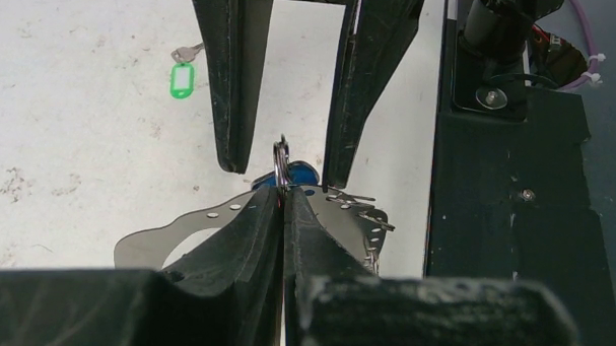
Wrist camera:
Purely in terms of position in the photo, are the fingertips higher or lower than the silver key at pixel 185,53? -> In the photo, the fingertips appear lower than the silver key at pixel 185,53.
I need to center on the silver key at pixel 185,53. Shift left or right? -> I'd say left.
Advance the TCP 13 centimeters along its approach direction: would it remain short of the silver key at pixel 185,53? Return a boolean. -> True
